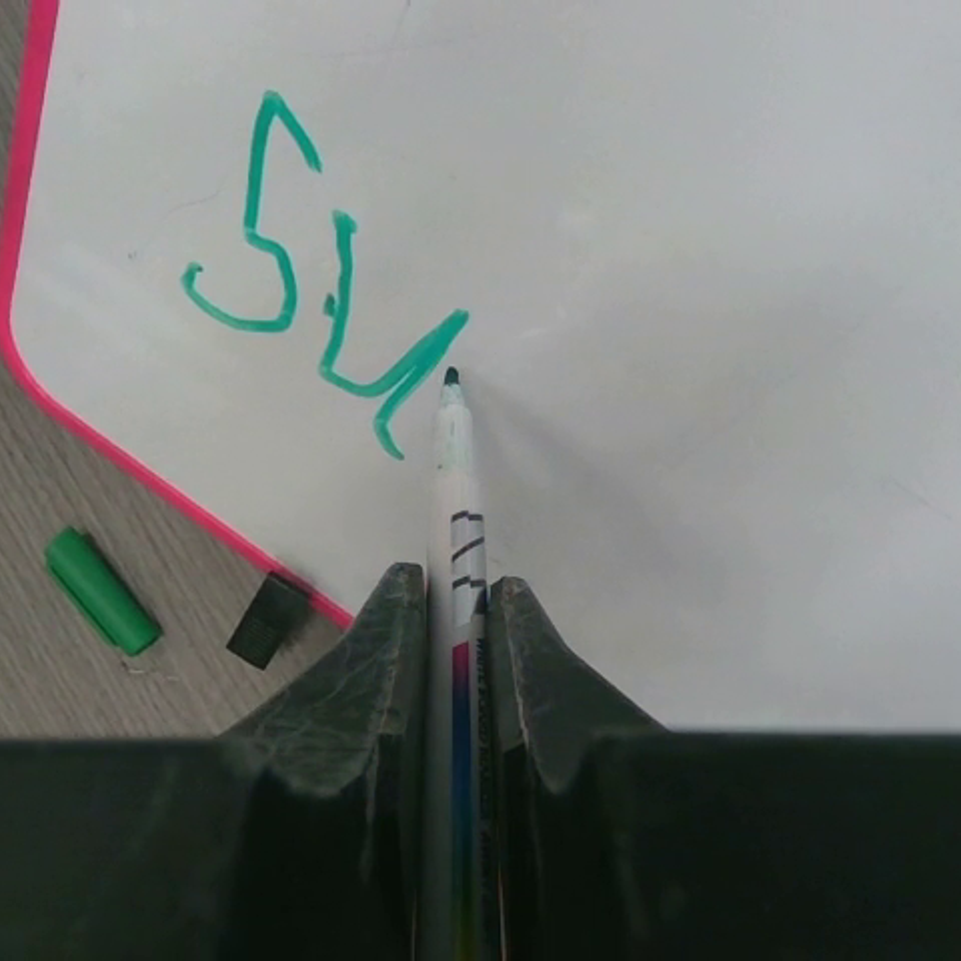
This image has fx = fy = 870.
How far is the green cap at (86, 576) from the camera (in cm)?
25.7
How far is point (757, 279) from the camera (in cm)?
15.0
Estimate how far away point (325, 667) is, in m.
0.102
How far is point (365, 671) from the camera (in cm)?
9.9
